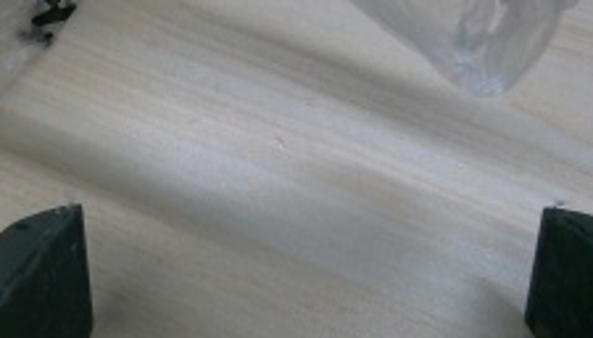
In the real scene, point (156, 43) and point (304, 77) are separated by 3.7 cm, point to point.
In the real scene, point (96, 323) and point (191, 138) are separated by 4.3 cm, point to point.
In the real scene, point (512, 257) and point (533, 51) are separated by 5.2 cm, point to point.
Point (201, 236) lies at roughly 11.1 cm from the camera.
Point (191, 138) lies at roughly 12.3 cm from the camera.
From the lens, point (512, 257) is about 11.3 cm away.
